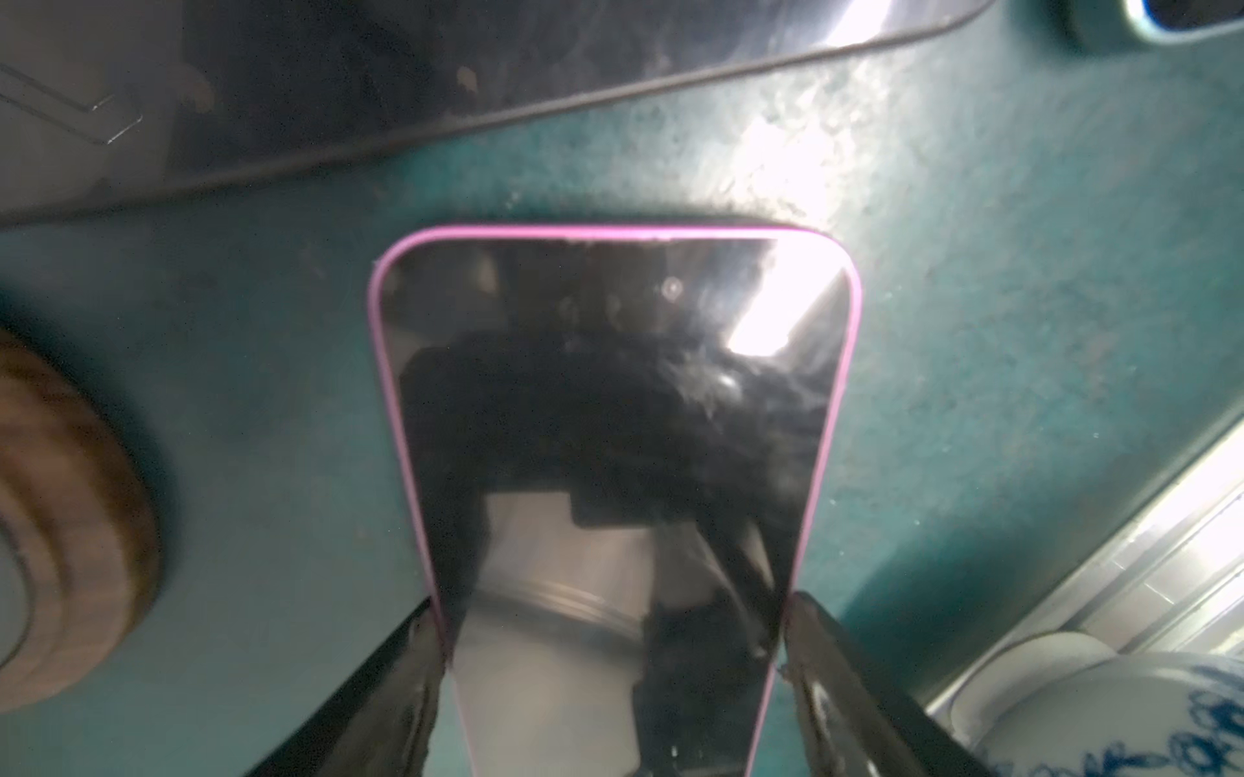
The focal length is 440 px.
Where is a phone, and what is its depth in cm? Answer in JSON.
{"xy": [615, 370], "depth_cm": 6.7}
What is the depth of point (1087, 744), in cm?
9.0
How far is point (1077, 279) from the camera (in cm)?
8.2
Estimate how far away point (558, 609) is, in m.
0.086
